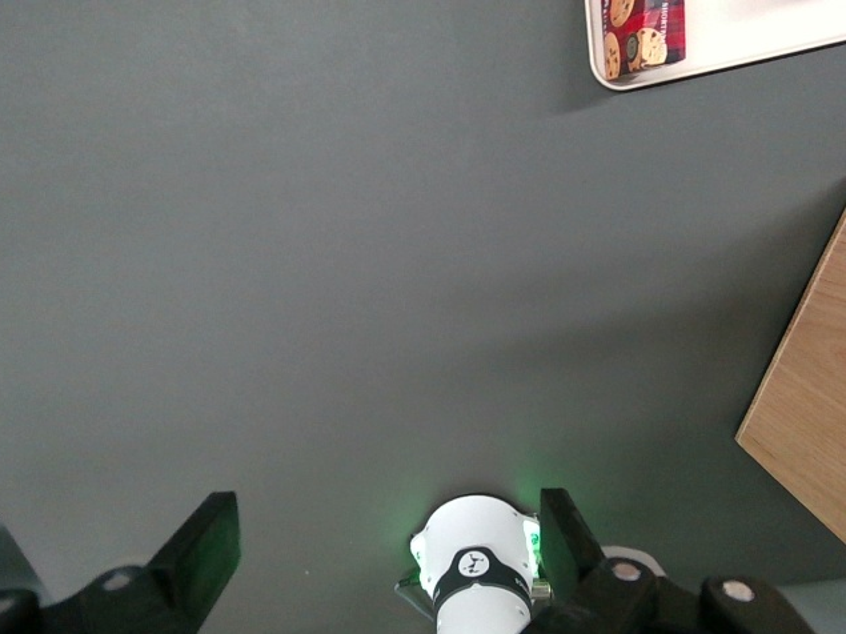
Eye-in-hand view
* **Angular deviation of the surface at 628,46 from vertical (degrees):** 9 deg
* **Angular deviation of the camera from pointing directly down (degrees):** 20 deg
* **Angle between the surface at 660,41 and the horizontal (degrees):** 8 deg
